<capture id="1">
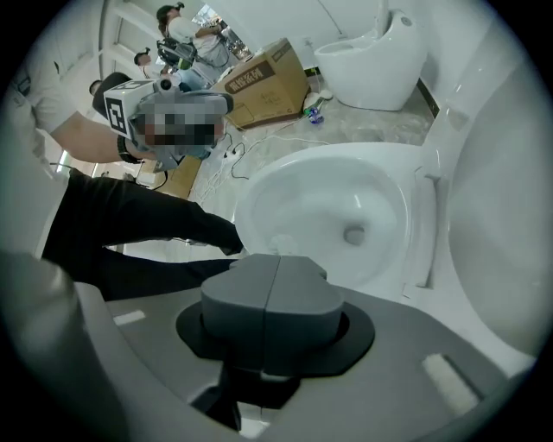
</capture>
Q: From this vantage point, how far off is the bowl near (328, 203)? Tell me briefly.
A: Maybe 0.401 metres.
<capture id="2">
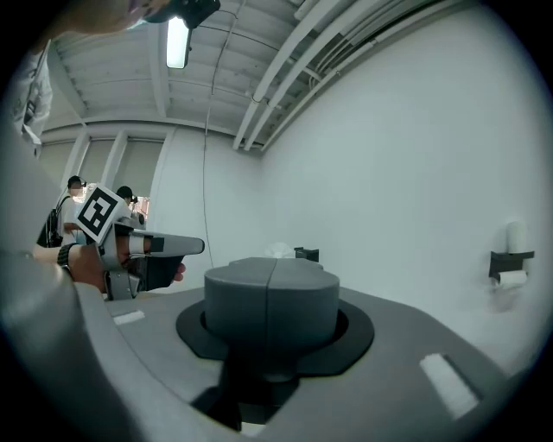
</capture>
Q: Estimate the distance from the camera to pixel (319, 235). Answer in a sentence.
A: I'd say 0.920 metres.
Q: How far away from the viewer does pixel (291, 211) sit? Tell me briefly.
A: About 1.248 metres.
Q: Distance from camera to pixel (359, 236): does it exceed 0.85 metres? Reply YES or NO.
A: NO
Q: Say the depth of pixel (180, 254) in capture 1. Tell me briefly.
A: Looks like 1.134 metres.
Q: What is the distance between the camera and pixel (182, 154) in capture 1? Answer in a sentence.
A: It's roughly 0.173 metres from the lens.
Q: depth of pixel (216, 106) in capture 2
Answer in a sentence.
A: I'd say 1.363 metres.
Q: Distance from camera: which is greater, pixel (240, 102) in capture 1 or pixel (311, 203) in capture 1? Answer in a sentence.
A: Pixel (240, 102) in capture 1 is further.
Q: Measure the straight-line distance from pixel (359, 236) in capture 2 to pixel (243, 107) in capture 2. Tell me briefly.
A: Roughly 1.999 metres.
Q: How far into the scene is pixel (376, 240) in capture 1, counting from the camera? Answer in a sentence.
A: Its depth is about 0.331 metres.
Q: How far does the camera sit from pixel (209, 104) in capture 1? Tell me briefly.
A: About 0.107 metres.
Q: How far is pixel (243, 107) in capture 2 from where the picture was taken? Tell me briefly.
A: Maybe 1.434 metres.
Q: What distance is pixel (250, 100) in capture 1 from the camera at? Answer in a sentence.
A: The depth is 0.802 metres.
